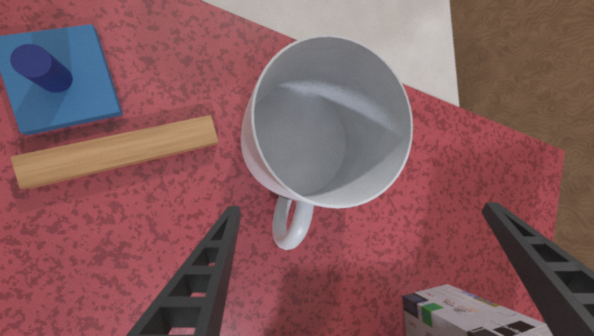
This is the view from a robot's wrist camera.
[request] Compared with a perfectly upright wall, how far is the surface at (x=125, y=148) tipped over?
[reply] 90°
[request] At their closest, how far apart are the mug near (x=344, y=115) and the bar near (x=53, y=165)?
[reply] 1.6 centimeters
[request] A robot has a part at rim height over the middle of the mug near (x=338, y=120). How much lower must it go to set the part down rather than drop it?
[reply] 8.0 centimeters
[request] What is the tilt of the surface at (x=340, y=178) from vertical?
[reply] 5°
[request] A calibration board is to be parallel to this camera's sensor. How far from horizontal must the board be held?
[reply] 17°
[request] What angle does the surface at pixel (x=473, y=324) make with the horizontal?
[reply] 90°
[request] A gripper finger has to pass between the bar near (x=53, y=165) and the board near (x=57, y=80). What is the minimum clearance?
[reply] 1.4 centimeters
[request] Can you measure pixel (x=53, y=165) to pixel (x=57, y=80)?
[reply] 5.2 centimeters
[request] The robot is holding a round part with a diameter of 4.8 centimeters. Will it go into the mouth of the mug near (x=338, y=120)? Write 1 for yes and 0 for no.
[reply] 1
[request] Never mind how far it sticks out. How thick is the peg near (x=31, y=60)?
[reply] 1.9 centimeters
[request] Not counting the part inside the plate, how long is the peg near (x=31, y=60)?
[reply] 2.8 centimeters
